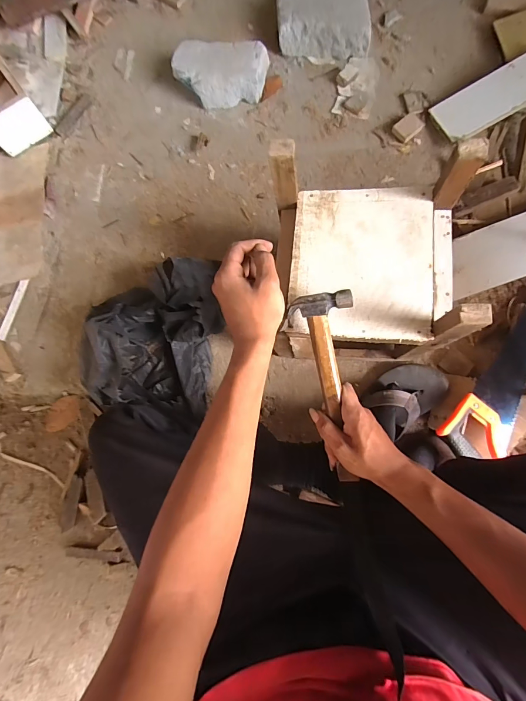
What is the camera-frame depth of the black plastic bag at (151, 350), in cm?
67.6
